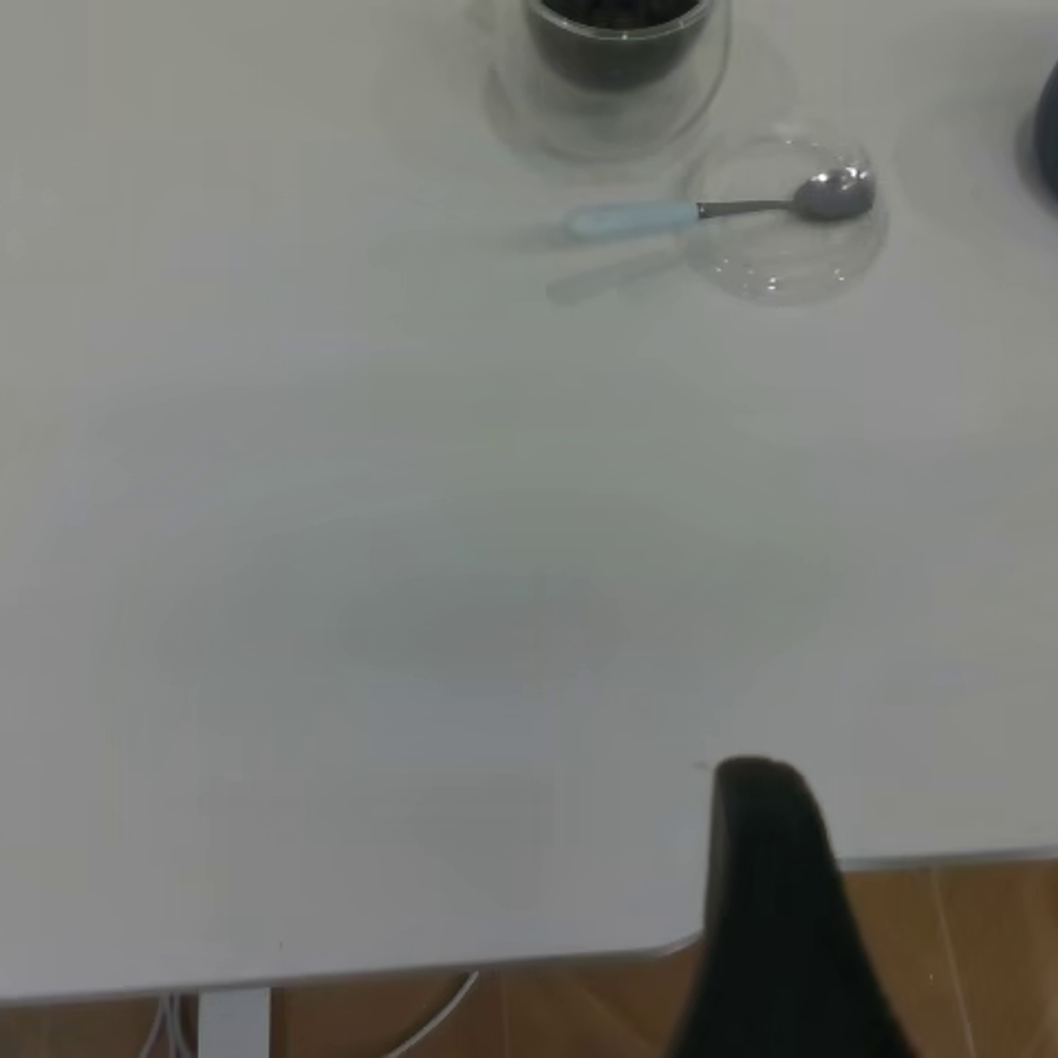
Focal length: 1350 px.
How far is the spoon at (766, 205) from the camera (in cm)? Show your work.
True span: about 13.2 cm
Opposite edges: (573, 236), (873, 189)
Span in pixels = sqrt((873 - 573)^2 + (236 - 189)^2) = 304 px
Distance from the camera = focal length * true span / span in pixels = 1350 * 13.2 / 304 = 58.6 cm
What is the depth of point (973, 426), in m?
0.540
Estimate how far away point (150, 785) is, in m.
0.474
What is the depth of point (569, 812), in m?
0.471
